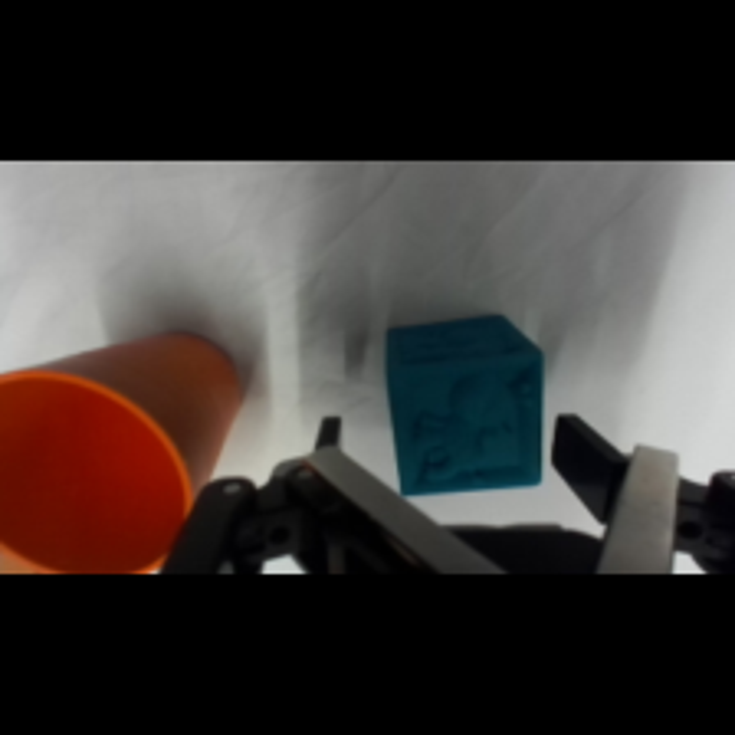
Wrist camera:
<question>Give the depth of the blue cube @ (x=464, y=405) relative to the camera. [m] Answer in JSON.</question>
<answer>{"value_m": 0.143}</answer>
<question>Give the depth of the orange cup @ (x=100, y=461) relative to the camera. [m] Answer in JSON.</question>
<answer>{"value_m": 0.173}</answer>
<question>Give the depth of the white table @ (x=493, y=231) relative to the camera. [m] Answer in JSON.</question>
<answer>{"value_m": 0.171}</answer>
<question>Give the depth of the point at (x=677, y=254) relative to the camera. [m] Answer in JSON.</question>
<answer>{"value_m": 0.172}</answer>
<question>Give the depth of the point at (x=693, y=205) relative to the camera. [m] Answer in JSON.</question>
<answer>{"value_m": 0.166}</answer>
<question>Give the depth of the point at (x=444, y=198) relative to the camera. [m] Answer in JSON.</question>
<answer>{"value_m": 0.167}</answer>
